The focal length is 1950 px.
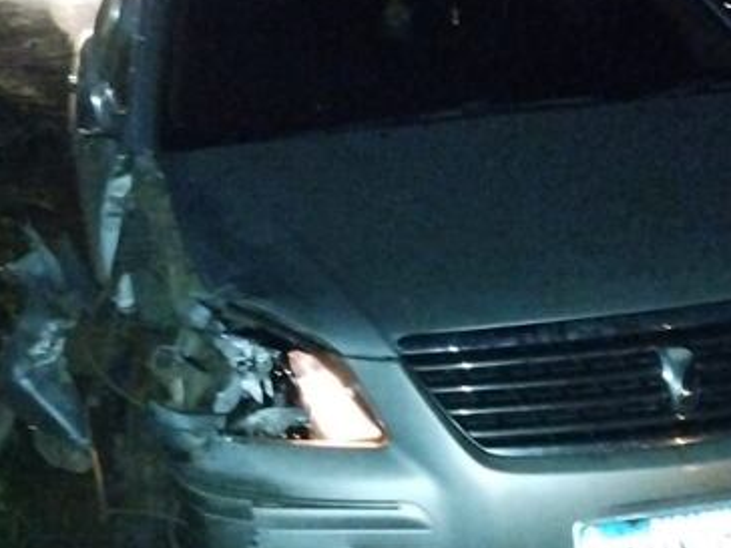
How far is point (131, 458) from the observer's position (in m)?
4.23

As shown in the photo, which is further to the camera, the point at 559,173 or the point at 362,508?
the point at 559,173

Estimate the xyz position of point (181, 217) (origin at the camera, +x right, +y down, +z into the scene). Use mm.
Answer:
(-417, -128, 4442)

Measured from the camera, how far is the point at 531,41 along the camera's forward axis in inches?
214

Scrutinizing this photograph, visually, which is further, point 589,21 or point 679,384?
point 589,21

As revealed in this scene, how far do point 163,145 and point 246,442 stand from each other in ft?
4.56

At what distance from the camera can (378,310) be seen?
3780mm

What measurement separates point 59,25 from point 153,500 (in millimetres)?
23518

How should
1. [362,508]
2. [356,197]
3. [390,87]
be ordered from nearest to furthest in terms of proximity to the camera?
[362,508] → [356,197] → [390,87]

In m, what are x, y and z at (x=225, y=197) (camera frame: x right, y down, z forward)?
(-0.32, -0.18, 4.50)

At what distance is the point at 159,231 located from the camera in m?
4.46

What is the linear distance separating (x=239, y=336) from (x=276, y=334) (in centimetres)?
10

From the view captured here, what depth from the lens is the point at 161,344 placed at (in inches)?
163

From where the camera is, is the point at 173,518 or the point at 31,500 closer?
the point at 173,518

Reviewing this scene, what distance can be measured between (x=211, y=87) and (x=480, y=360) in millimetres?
1794

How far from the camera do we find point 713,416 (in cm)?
372

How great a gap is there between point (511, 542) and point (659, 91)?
74.1 inches

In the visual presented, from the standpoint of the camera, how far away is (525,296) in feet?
12.4

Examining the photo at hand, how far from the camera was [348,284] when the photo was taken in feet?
12.7

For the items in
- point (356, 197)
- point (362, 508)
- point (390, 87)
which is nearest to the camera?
point (362, 508)

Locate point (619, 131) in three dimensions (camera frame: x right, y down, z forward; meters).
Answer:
(0.62, -0.35, 4.75)

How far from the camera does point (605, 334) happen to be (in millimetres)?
3709

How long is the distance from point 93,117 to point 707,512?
2642 millimetres
